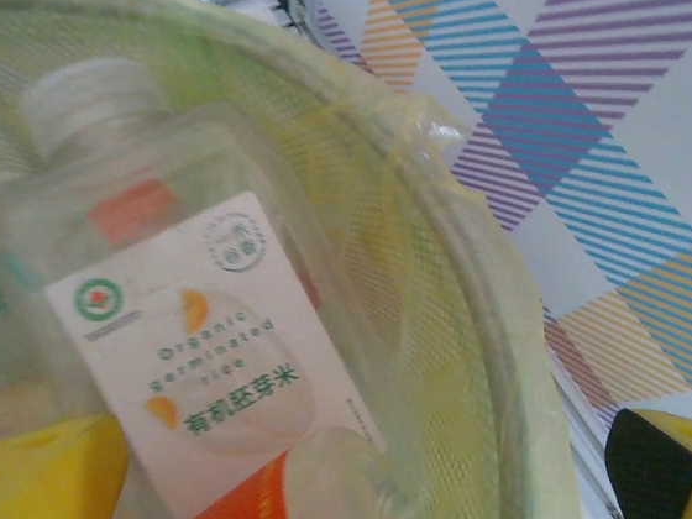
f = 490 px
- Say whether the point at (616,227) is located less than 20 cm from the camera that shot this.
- no
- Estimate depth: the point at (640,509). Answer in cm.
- approximately 8.2 cm
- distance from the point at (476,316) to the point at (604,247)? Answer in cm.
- approximately 27.3 cm
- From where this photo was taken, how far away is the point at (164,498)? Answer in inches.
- approximately 5.1 in
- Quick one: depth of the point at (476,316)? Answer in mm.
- approximately 127 mm
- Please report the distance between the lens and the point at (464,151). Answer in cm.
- approximately 45.0 cm
